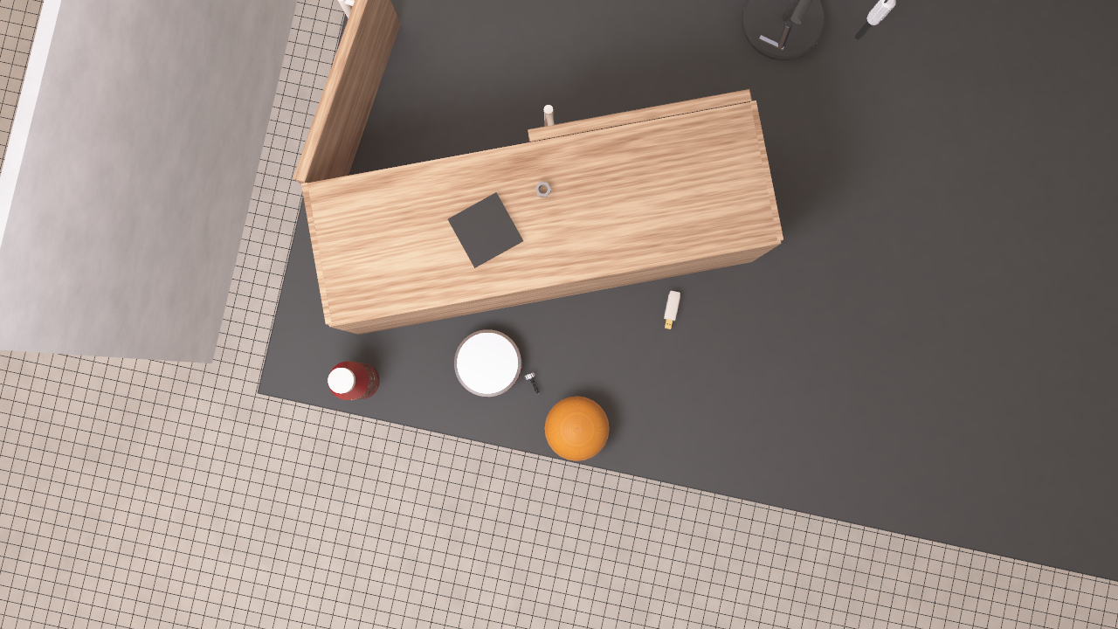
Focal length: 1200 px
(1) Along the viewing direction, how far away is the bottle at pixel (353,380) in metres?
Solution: Roughly 1.40 metres.
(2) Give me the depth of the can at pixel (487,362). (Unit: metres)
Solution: It's 1.52 metres away.
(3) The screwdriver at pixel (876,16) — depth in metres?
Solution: The camera is 1.41 metres from the screwdriver at pixel (876,16).
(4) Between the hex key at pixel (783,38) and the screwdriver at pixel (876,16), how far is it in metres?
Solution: ~0.25 metres
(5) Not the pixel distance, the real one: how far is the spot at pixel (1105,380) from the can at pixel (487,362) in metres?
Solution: That's roughly 0.79 metres.
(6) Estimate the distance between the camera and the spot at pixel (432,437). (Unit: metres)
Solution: 2.36 metres.
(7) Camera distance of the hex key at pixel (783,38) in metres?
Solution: Its depth is about 1.22 metres.
